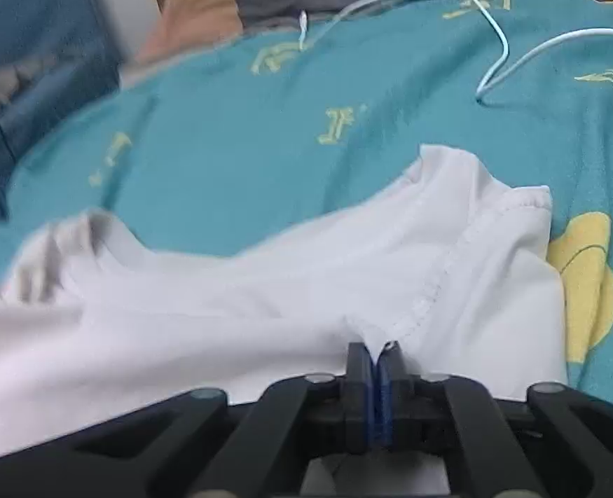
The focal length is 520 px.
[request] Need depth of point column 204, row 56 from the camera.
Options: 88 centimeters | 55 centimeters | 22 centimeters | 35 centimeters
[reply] 55 centimeters
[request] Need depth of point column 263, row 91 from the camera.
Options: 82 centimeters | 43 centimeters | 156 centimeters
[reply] 43 centimeters
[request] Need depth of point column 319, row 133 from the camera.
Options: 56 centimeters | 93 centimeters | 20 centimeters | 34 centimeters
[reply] 34 centimeters
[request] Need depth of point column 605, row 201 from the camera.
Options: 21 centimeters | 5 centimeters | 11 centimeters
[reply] 21 centimeters
